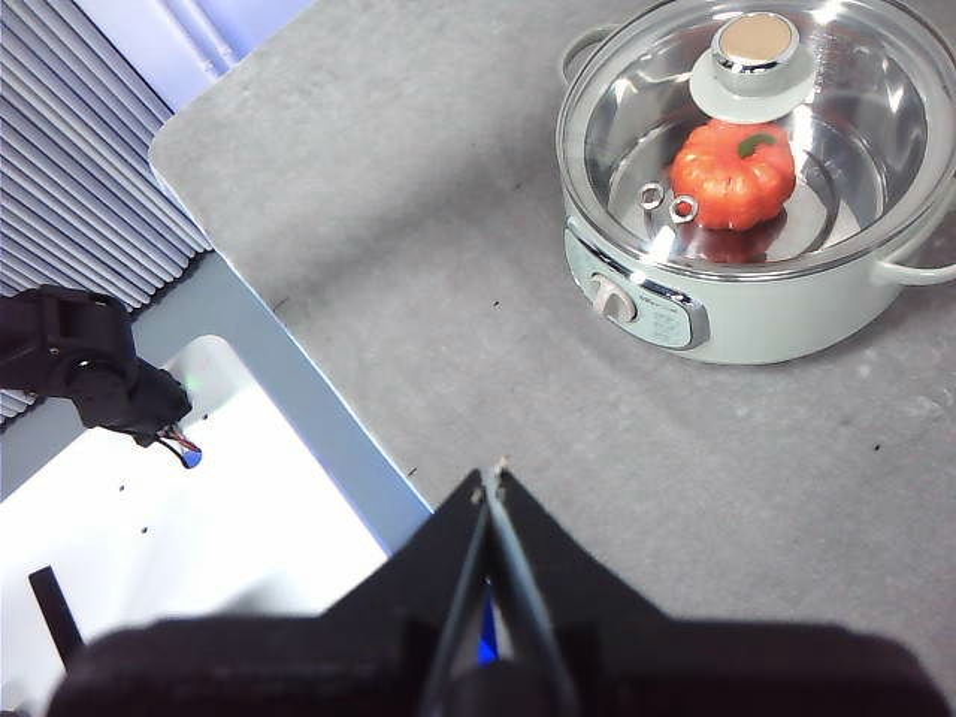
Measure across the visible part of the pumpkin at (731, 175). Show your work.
True size ≈ 8.1 cm
Edge pixels: (669, 170), (794, 181)
Apparent size = √((794 − 669)² + (181 − 170)²) = 125 px
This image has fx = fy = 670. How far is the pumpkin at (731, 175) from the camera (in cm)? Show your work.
Distance = focal length × true size / apparent size = 670 × 8.1 / 125 = 43.4 cm
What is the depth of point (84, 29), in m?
1.188
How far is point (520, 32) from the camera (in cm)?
70.2
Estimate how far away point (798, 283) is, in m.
0.376
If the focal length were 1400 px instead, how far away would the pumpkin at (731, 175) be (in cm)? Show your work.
Distance = focal length × true size / apparent size = 1400 × 8.1 / 125 = 90.7 cm
